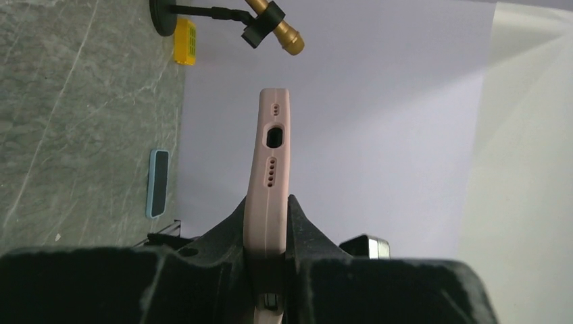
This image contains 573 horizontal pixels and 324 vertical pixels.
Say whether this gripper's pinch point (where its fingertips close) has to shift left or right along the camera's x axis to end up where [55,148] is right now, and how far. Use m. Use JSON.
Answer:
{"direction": "left", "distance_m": 0.279}

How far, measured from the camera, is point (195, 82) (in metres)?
0.83

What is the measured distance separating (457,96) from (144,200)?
90.1 cm

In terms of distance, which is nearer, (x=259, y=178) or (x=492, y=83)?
(x=259, y=178)

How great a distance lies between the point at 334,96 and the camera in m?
0.85

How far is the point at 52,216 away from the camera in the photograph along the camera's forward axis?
362 mm

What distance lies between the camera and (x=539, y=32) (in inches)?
35.56

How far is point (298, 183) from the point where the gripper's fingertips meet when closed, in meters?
0.71

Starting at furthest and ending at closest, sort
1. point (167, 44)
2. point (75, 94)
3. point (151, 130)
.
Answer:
point (167, 44), point (151, 130), point (75, 94)

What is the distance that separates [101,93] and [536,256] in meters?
1.32

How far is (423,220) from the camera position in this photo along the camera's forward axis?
895 millimetres

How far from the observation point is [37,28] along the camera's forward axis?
318mm

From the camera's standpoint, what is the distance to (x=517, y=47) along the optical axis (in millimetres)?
902

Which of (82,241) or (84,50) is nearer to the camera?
(84,50)

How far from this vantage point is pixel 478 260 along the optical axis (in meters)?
0.96

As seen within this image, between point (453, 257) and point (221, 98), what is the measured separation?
34.11 inches

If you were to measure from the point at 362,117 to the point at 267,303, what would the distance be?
32.03 inches

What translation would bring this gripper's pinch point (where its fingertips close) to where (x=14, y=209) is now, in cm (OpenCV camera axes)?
(-28.4, 3.2, 15.9)

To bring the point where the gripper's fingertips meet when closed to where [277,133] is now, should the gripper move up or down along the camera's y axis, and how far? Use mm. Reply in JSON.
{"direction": "up", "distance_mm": 29}

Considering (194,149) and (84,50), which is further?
(194,149)

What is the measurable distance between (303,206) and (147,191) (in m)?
0.43

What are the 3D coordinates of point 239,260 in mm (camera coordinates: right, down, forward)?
(-12, 25, 75)

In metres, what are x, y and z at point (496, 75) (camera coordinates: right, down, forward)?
(0.664, -0.279, 0.906)

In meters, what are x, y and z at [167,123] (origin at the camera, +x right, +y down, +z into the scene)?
(-0.285, -0.096, 0.700)

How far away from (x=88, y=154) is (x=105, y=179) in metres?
0.06

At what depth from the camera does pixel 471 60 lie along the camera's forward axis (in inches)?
34.21

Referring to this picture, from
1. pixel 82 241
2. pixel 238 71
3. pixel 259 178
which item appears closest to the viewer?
pixel 259 178
